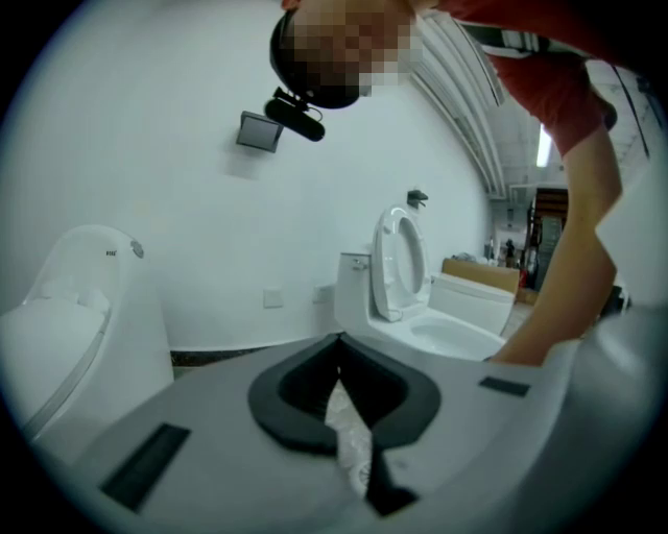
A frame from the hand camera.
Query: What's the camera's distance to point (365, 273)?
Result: Approx. 53.1 cm.
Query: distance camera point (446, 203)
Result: Approx. 130.8 cm.
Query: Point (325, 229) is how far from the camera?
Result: Approx. 75.1 cm.
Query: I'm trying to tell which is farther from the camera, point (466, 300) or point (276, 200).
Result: Point (466, 300).
